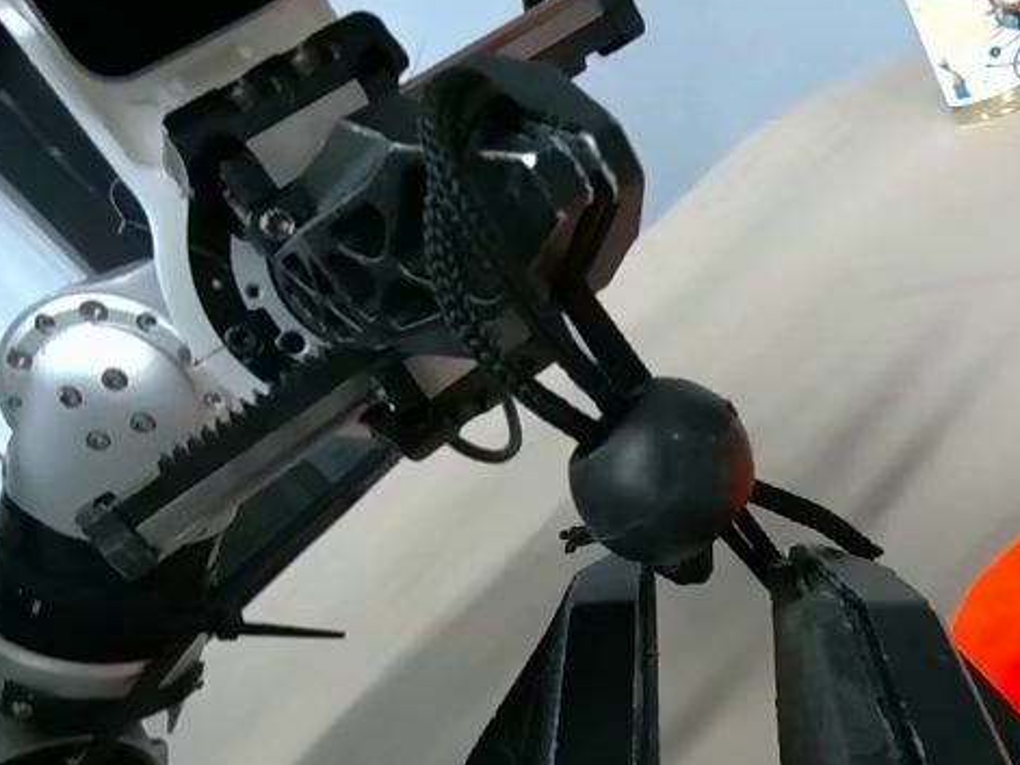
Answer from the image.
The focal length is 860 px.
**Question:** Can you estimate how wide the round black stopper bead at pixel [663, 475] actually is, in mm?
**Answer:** 21 mm

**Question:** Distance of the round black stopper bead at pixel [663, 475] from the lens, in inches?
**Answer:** 3.5 in

